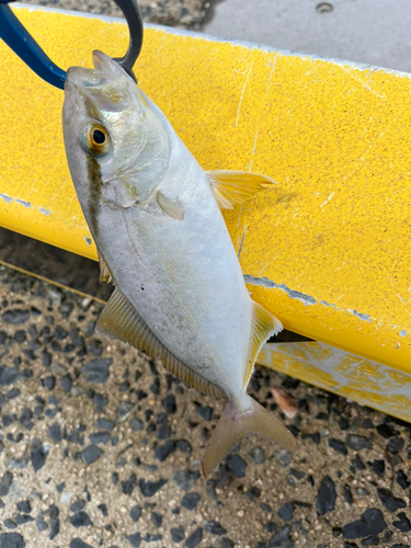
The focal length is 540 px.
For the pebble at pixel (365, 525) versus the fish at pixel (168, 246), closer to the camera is the fish.
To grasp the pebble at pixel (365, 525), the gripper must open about 14 mm.
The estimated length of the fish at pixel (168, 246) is 213 mm.
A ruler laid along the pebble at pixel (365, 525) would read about 30 mm.
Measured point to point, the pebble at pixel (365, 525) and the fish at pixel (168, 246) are 245 mm apart.
